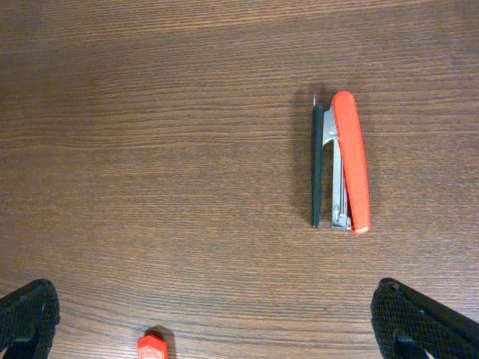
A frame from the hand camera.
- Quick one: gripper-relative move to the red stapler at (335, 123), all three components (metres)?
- In the end effector's own frame, reaching the red stapler at (335, 123) takes a move of 0.087 m right, 0.006 m up and 0.161 m forward.
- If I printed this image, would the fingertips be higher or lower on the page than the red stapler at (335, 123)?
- In the image, the fingertips appear lower than the red stapler at (335, 123).
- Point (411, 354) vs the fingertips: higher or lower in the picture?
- Point (411, 354) is lower in the picture.
